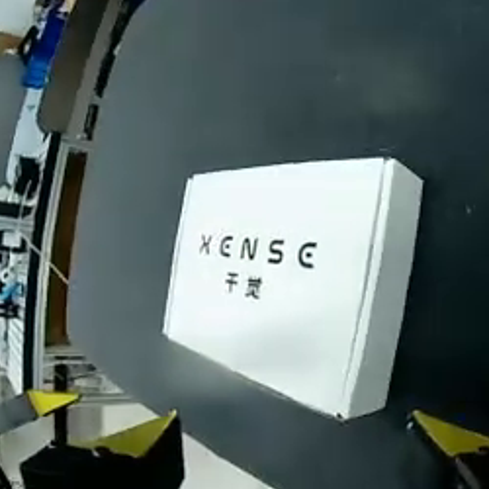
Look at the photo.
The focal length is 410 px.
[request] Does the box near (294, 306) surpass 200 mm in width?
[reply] no
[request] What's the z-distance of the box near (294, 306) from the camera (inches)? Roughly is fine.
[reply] approximately 9 in
